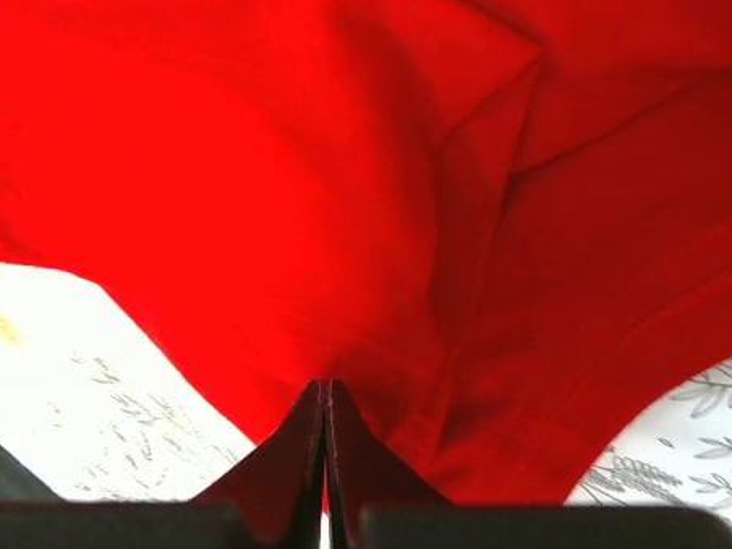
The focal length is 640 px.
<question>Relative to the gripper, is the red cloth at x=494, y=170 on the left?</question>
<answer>No</answer>
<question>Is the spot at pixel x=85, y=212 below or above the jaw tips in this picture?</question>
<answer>Above</answer>
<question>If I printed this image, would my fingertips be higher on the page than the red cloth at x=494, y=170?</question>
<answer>No</answer>
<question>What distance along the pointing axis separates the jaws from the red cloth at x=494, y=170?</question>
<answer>1.4 cm</answer>
